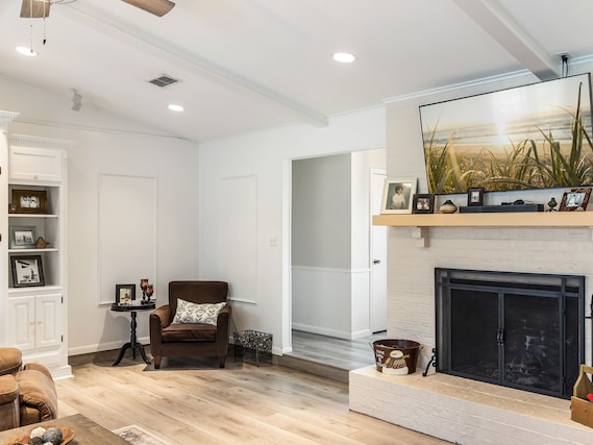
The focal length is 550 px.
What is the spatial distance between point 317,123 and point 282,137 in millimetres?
641

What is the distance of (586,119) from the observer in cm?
336

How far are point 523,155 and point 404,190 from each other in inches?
39.1

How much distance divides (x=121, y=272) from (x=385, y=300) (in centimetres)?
323

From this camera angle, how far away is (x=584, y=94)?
10.9ft

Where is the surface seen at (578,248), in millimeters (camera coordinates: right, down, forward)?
(1818, 168, 3507)

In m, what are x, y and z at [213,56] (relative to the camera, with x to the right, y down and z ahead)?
(-0.66, -1.30, 4.35)

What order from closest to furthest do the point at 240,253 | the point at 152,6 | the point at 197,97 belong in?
the point at 152,6, the point at 197,97, the point at 240,253

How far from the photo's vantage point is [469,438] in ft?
11.6

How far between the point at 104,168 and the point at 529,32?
460cm

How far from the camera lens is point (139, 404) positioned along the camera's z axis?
4.51 m

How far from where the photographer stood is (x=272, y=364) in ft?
19.1

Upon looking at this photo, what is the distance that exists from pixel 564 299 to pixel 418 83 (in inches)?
73.7

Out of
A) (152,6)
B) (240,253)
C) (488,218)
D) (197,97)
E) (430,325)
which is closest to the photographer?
(152,6)

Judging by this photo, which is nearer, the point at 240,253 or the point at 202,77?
the point at 202,77

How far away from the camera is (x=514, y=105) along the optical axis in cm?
363

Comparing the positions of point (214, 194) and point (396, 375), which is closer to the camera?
point (396, 375)

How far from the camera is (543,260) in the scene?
3.67 meters

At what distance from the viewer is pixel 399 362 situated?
4126mm

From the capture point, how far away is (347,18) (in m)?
3.36

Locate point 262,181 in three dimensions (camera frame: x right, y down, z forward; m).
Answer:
(-0.38, -0.45, 6.09)

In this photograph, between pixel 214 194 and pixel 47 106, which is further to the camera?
pixel 214 194

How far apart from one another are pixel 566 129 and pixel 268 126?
3.24m
